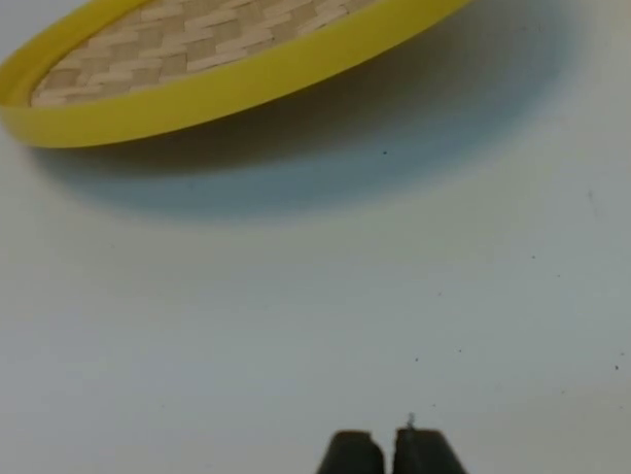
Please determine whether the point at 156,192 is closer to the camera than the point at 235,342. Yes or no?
no

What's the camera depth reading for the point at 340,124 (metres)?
0.420 meters

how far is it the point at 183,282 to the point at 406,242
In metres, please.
0.086 meters

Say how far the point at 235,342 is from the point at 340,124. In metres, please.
0.135 meters

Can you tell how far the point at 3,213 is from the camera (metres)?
0.405 meters

